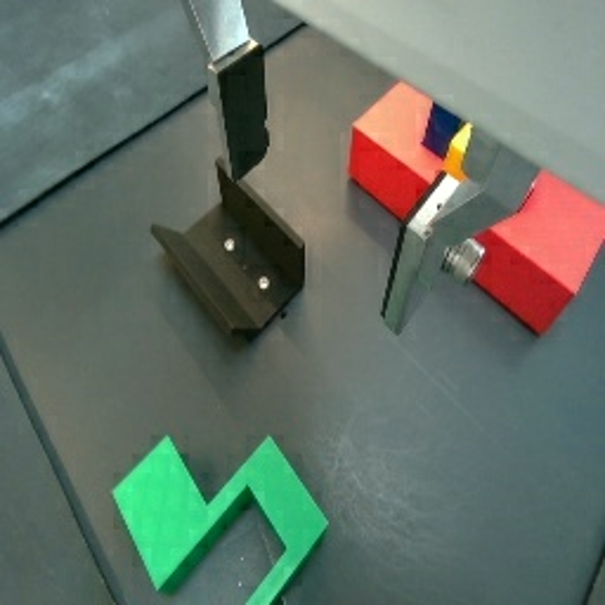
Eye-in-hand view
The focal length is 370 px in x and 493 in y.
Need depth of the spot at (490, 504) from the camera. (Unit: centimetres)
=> 27.5 cm
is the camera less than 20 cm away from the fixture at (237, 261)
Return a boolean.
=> False
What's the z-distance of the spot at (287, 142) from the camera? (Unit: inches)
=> 17.8 in
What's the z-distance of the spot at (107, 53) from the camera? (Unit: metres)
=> 0.433 m
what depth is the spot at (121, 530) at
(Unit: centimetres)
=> 26.9 cm
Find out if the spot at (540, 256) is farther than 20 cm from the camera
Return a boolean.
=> True
